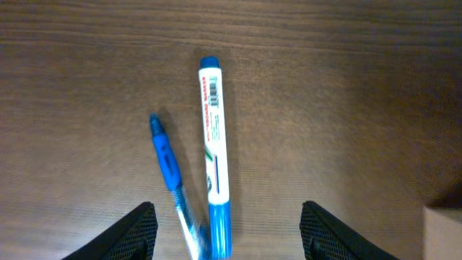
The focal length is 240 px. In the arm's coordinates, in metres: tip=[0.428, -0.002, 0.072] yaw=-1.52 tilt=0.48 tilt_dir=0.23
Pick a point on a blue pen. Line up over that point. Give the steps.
Blue pen: at (195, 234)
Where the gripper would land: (239, 177)
Gap right in the picture: about -0.031 m
Gap up in the picture: about -0.041 m
Picture right, in the arm's axes = (cos(yaw), sin(yaw)) = (cos(-1.52), sin(-1.52)) = (0.051, -0.999)
Picture up, in the arm's axes = (-sin(yaw), cos(yaw)) = (0.999, 0.051)
Move = gap right * picture right + gap up * picture up = -0.031 * (0.051, -0.999) + (-0.041) * (0.999, 0.051) = (-0.043, 0.029) m
Target = tip + move = (0.428, -0.002) + (-0.043, 0.029) = (0.385, 0.027) m
Length of the move = sqrt((-0.043)^2 + 0.029^2) = 0.052 m
Lined up to begin with (within 0.02 m)? 0.052 >= 0.02, so no
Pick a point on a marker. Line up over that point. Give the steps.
Marker: at (209, 71)
Where the gripper would land: (239, 177)
Gap right in the picture: about -0.020 m
Gap up in the picture: about 0.075 m
Picture right, in the arm's axes = (cos(yaw), sin(yaw)) = (cos(-1.52), sin(-1.52)) = (0.051, -0.999)
Picture up, in the arm's axes = (-sin(yaw), cos(yaw)) = (0.999, 0.051)
Move = gap right * picture right + gap up * picture up = -0.020 * (0.051, -0.999) + 0.075 * (0.999, 0.051) = (0.074, 0.024) m
Target = tip + move = (0.428, -0.002) + (0.074, 0.024) = (0.502, 0.022) m
Length of the move = sqrt(0.074^2 + 0.024^2) = 0.078 m
Lined up to begin with (within 0.02 m)? 0.078 >= 0.02, so no
